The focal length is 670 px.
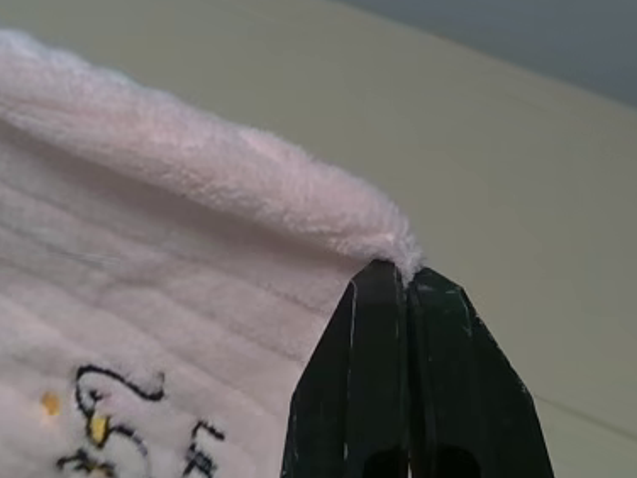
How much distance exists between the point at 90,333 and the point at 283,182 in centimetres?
9.4

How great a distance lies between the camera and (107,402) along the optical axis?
0.211 meters

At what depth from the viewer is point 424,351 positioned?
9.7cm

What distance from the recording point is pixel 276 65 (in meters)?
0.705

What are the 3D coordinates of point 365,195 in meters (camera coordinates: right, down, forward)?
(0.011, -0.010, 0.151)

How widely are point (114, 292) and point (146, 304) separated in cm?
1.2

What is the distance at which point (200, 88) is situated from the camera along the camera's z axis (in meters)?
0.608

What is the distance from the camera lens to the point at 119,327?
0.210 metres

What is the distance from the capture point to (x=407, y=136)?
2.110 ft

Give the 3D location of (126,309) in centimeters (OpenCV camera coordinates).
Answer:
(-5.9, 2.2, 20.8)

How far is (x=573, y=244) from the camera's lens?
0.557 metres

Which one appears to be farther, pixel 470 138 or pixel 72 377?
pixel 470 138

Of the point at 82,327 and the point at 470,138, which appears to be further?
the point at 470,138

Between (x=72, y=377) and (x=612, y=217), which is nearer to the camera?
(x=72, y=377)

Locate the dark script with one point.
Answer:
[136,453]

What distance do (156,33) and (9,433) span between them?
1.798 feet

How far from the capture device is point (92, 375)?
0.696 feet

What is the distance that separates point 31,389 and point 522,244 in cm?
40.8
